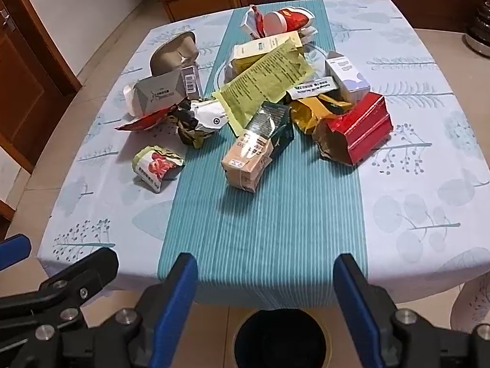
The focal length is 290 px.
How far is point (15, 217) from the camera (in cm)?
134.2
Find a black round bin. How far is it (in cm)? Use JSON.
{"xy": [281, 349], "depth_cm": 74.2}
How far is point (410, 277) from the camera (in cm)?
25.8
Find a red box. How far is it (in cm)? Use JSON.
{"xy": [360, 128], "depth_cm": 31.3}
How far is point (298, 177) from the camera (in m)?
0.34
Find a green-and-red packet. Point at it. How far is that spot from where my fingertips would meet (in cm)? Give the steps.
Where the fingertips would meet: at (267, 263), depth ≈ 12.9 cm
Green-and-red packet: at (157, 163), depth ≈ 36.0 cm
Ahead = object depth - fingertip depth = 36.0 - 12.9 = 23.1 cm
Right of the fingertips ≈ -14.0 cm
Down from the fingertips ≈ -6.1 cm
Straight-line distance = sqrt(ahead^2 + right^2 + down^2) = sqrt(23.1^2 + (-14.0)^2 + (-6.1)^2) = 27.7 cm
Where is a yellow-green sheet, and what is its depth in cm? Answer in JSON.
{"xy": [266, 81], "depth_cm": 39.2}
